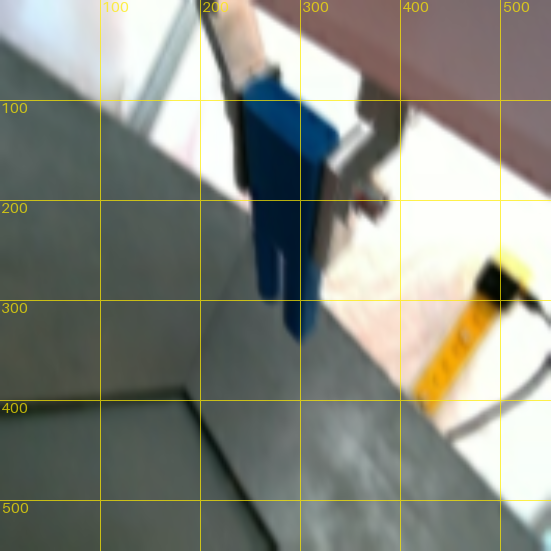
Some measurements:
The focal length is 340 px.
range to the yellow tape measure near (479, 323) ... 16.6 inches.
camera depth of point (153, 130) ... 32.0 inches.
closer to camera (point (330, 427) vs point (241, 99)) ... Point (241, 99).
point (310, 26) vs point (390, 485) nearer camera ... Point (310, 26).
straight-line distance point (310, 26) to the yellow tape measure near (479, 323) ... 17.1 inches.
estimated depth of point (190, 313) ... 16.0 inches.
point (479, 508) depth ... 13.4 inches.
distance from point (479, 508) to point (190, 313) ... 13.7 inches.
